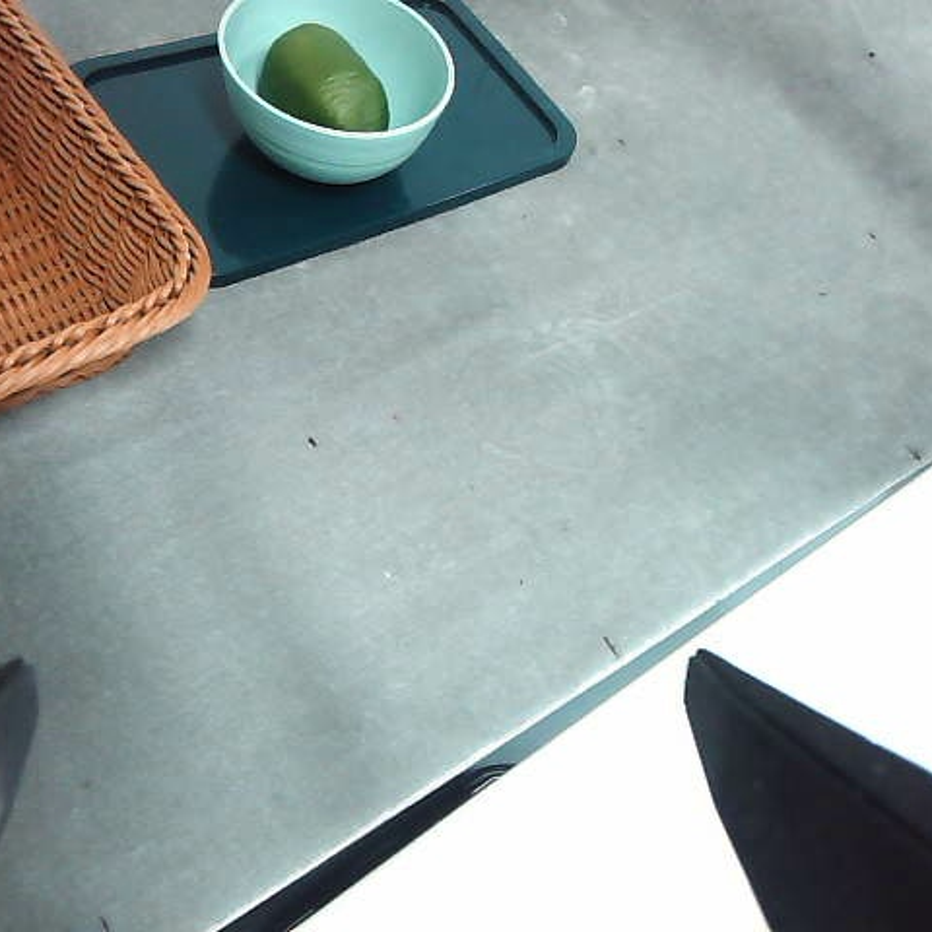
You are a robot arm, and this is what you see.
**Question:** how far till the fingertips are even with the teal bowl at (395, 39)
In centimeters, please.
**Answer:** About 42.8 cm, forward only.

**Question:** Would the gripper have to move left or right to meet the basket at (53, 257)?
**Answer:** Looks like left.

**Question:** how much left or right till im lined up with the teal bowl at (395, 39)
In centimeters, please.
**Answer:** Something like 1.6 cm to the right.

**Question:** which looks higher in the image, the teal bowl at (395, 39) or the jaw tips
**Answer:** The teal bowl at (395, 39) is higher in the image.

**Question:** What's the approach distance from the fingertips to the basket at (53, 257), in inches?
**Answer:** The basket at (53, 257) is 12.5 in ahead.

